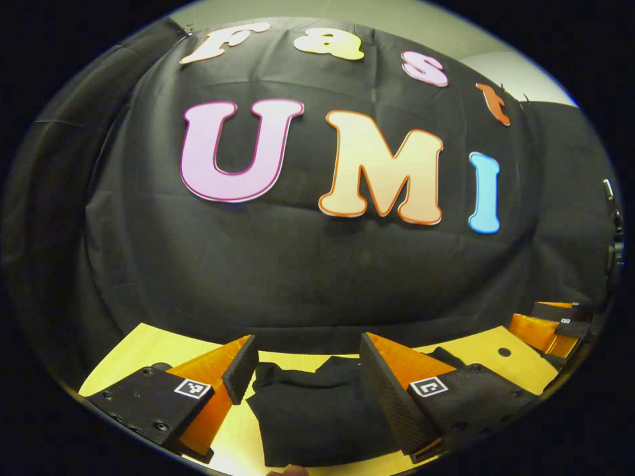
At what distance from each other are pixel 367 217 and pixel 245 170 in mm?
313

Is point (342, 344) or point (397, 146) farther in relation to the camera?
point (342, 344)

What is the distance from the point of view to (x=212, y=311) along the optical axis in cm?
47.9

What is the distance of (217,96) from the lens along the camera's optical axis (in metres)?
0.41

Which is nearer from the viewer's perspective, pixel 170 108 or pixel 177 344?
pixel 177 344

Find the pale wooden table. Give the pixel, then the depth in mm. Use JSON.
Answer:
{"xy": [170, 347], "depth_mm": 292}

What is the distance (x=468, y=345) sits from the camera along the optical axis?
38.2 cm

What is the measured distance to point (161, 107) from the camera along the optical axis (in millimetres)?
385

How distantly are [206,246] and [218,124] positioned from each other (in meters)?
0.36

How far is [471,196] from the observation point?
507mm

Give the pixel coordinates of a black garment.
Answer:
(317, 410)

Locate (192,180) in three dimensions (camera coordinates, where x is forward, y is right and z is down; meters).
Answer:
(0.426, -0.302, -0.161)

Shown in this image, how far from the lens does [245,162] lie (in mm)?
438

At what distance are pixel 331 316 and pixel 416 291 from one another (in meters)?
0.26

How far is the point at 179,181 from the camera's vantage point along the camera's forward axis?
0.43 m

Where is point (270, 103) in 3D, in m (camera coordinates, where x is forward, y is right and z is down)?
(0.424, -0.117, -0.393)

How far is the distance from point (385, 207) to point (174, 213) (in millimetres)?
527

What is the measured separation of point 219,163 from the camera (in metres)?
0.43

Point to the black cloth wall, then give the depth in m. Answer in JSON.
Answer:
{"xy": [311, 277], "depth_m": 0.495}

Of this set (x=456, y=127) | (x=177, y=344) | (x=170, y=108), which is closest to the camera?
(x=177, y=344)
